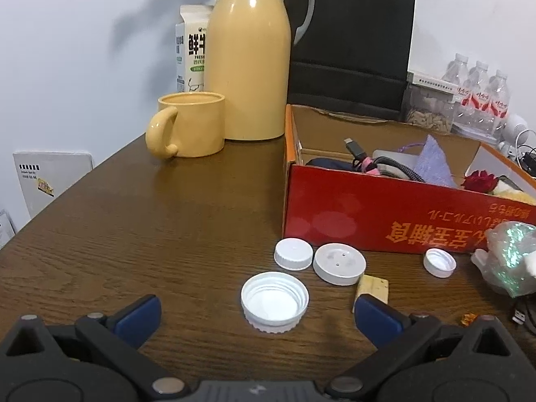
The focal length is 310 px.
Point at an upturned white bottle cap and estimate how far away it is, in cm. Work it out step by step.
Pixel: (275, 302)
Opposite edges: (240, 302), (309, 302)
Size in the image = 309 - 240 = 69 px
Real size ≈ 4.1 cm
Depth = focal length * real size / size in the image = 310 * 4.1 / 69 = 18.4 cm
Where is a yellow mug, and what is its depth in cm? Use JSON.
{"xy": [191, 125], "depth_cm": 37.9}
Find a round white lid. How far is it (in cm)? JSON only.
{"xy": [339, 264], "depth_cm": 21.8}
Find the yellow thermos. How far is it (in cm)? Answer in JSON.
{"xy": [248, 60], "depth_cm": 40.2}
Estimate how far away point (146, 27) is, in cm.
61.1
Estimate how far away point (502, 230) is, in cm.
18.3
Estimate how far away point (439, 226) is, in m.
0.23
